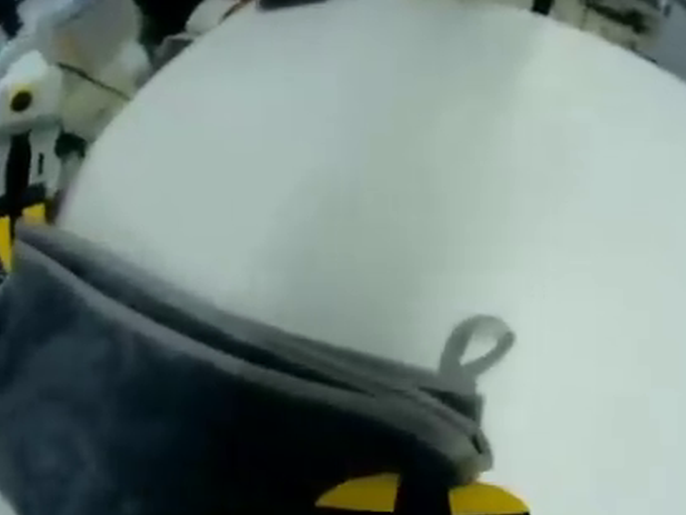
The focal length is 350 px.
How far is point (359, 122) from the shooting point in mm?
224

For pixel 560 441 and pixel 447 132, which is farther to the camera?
pixel 447 132

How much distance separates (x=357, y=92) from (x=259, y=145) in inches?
3.21

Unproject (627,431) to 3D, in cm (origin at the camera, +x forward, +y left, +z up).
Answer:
(11.0, -13.1, -7.8)

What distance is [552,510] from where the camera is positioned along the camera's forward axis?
0.329ft

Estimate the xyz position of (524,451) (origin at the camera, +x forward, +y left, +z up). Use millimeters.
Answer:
(117, -74, -80)

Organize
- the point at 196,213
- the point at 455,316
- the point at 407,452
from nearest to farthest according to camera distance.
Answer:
the point at 407,452, the point at 455,316, the point at 196,213

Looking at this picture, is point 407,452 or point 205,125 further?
point 205,125

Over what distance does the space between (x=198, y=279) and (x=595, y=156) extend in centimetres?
26.4

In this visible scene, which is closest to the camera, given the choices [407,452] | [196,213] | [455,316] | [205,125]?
[407,452]

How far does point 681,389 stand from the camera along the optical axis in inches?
4.40

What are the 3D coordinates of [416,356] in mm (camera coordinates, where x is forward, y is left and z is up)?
(144, -31, -42)

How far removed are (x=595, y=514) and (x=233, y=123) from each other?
12.73 inches

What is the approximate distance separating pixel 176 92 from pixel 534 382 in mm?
370

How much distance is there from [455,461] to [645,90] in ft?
1.349

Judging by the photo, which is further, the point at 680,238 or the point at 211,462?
the point at 680,238

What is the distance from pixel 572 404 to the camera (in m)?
0.122

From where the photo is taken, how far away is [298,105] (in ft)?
0.796

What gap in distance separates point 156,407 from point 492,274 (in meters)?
0.174

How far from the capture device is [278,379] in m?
0.135

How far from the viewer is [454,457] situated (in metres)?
0.099

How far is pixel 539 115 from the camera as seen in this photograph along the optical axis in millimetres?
217

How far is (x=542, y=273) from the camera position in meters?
0.156
